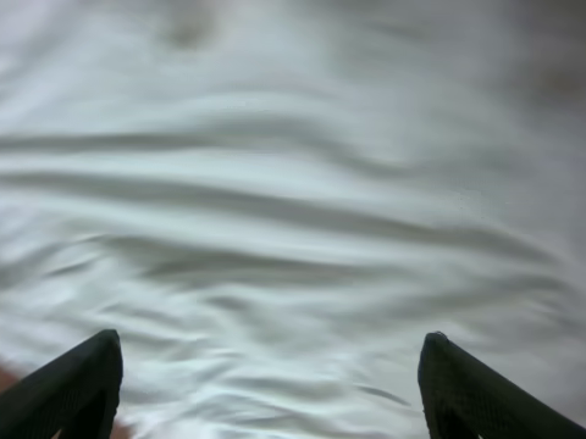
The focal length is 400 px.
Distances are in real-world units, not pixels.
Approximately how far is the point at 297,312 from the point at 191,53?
0.139 meters

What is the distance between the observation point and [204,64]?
0.560 feet

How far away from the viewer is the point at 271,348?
0.231 metres

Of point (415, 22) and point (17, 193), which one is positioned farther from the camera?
point (17, 193)

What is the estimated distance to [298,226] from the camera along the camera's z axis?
192 mm

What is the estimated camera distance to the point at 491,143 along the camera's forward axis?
6.12 inches

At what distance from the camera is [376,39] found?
0.151m

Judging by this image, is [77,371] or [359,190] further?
[359,190]

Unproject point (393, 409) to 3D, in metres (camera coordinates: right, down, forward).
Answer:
(0.056, 0.106, 0.224)

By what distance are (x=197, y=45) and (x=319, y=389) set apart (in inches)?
7.68

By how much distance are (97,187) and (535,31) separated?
212mm

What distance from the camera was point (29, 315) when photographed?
0.285 m

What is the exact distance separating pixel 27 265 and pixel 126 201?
0.110 meters

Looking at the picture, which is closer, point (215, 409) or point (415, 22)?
point (415, 22)

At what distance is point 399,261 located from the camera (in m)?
0.186

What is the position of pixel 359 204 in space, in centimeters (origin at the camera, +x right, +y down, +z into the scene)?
(3.0, -0.7, 18.0)

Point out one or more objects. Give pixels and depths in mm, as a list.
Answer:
- cloth (275, 209): 192 mm

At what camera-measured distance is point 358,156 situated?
0.171 metres
